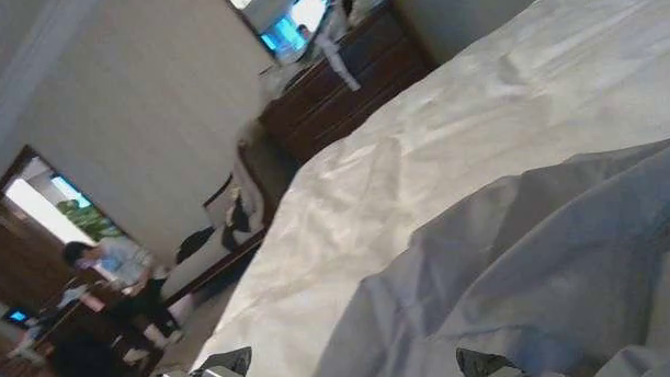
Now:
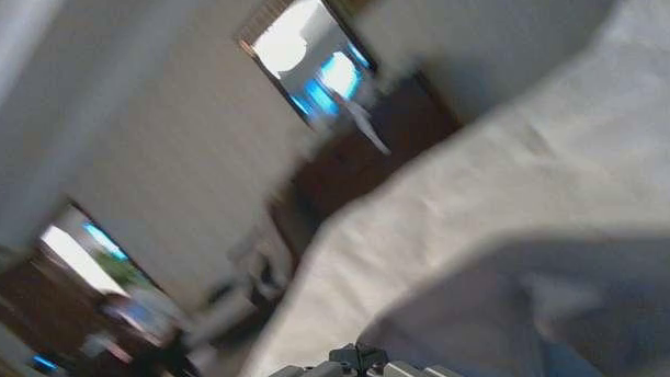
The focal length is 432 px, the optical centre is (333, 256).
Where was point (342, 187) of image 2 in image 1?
[314, 128]
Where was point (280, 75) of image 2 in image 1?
[244, 4]
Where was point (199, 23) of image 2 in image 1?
out of view
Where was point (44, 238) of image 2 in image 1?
[6, 192]
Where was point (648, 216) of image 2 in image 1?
[614, 139]
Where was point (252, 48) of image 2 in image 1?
out of view
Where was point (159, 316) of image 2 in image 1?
[131, 265]
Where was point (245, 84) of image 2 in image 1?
[206, 16]
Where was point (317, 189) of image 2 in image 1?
[288, 130]
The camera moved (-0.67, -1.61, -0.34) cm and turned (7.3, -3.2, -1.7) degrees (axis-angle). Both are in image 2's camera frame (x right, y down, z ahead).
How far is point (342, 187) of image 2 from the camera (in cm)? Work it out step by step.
Same point in image 1: (314, 128)
Lens distortion: small
Corrected for the turn = (314, 128) rotated by (-7.3, 3.2, 1.7) degrees = (341, 186)
Disparity in x = 341 - 342 = -1 px, too small to triangulate
Depth ≈ 310.5 cm
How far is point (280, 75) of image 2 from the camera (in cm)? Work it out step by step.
Same point in image 1: (244, 4)
Lens distortion: small
Corrected for the turn = (244, 4) rotated by (-7.3, 3.2, 1.7) degrees = (280, 73)
Disparity in y = 73 - 75 = -2 px, too small to triangulate
Depth ≈ 328.2 cm
